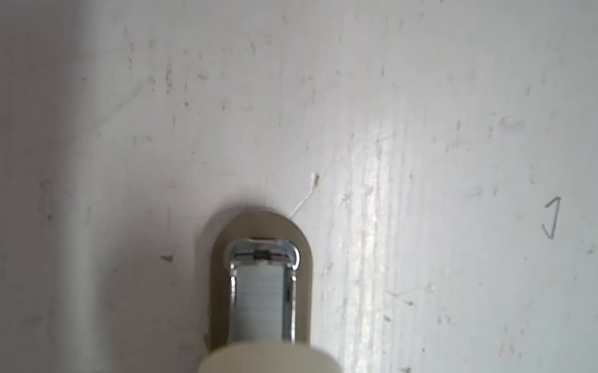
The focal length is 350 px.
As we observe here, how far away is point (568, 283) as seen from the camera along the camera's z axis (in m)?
0.124

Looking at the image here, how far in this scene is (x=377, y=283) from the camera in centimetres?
10.9

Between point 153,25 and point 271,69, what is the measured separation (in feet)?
0.110

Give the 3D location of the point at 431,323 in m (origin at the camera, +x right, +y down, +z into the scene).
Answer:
(0.040, 0.040, 0.113)

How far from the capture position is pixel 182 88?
0.309 feet

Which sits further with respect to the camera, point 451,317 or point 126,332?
point 451,317

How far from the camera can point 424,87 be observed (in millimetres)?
110

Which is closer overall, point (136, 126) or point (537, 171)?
point (136, 126)

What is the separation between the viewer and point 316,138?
103mm

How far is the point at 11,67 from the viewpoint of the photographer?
0.084m

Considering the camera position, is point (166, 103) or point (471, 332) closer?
point (166, 103)

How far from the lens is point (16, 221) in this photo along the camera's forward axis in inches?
3.35

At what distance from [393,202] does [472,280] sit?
3.5 centimetres

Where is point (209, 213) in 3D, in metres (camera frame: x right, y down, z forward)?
(-0.026, 0.007, 0.097)

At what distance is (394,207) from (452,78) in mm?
40

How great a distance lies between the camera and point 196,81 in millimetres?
95

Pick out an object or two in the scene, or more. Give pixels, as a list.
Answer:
- stapler (303, 276)
